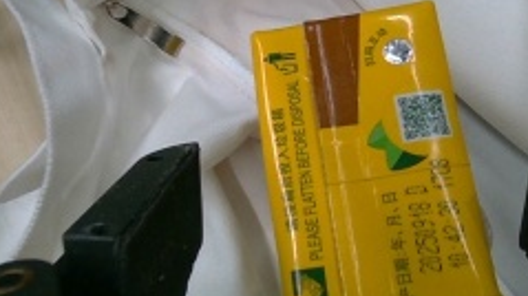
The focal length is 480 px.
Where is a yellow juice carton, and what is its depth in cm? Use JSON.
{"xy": [378, 230], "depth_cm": 8.9}
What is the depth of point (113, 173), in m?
0.171
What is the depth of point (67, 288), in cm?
6.6
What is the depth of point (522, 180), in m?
0.200
